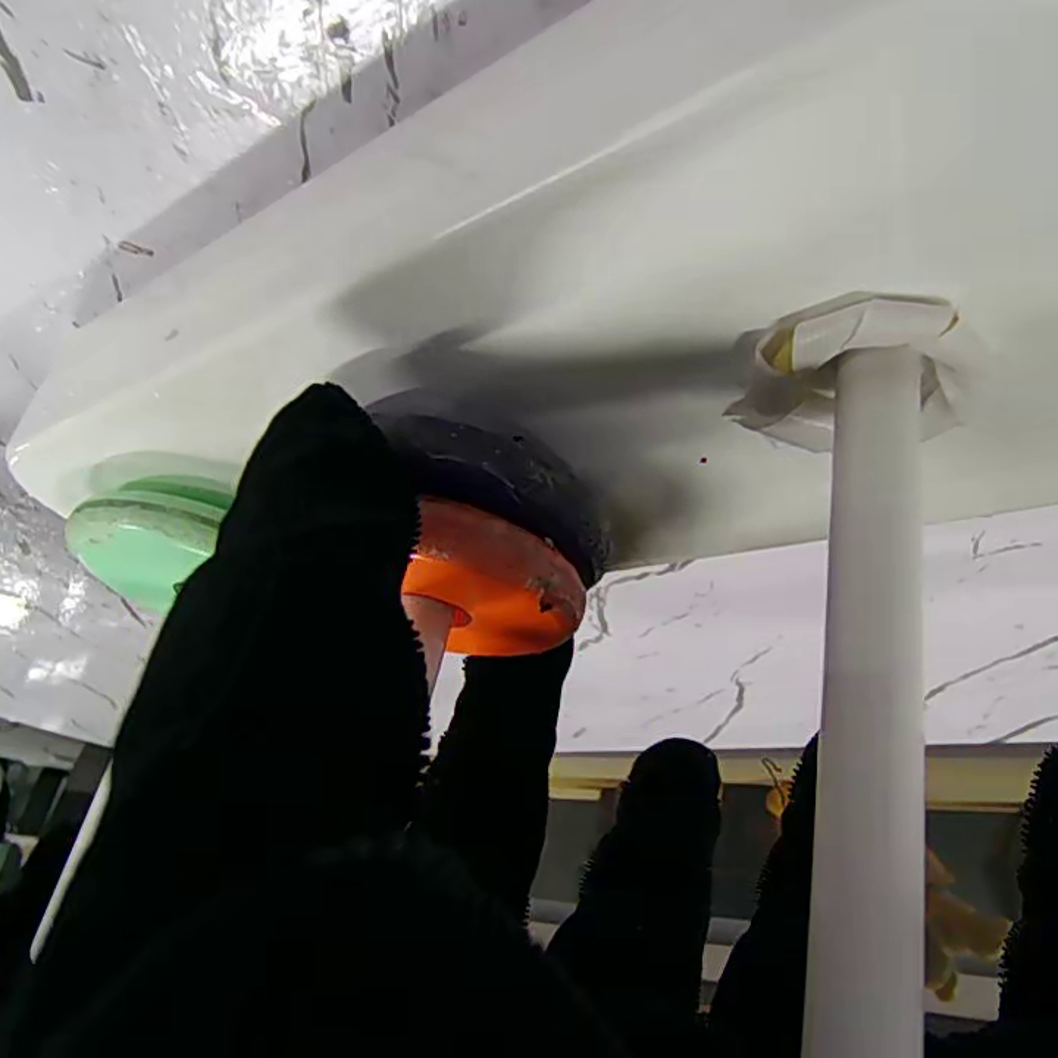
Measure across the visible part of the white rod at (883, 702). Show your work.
Physical size ≈ 1.0 cm
Edges: (824, 702), (922, 703)
Apparent size = √((922 - 824)² + (703 - 702)²) = 98 px
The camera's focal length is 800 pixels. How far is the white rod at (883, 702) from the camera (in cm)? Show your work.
Depth = focal length × physical size / apparent size = 800 × 1.0 / 98 = 8.2 cm
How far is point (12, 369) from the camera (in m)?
0.195
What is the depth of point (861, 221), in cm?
8.2
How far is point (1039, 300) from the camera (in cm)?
8.8
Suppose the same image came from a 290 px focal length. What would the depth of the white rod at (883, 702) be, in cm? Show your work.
Depth = focal length × physical size / apparent size = 290 × 1.0 / 98 = 3.0 cm
